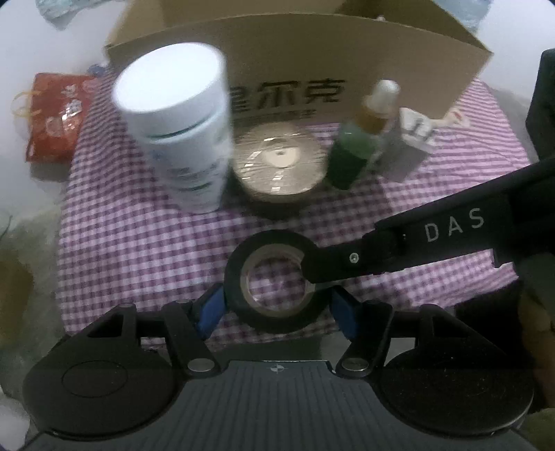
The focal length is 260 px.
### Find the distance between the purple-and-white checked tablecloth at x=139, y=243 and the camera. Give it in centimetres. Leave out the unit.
16.5

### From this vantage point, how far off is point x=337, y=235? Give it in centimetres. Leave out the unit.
17.8

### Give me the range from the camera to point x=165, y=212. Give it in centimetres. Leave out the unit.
17.3

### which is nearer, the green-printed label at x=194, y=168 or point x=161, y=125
point x=161, y=125

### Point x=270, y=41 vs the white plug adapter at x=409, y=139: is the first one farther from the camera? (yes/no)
no

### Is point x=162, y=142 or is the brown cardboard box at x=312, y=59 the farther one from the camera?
brown cardboard box at x=312, y=59

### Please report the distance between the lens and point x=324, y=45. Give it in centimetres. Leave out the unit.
12.7

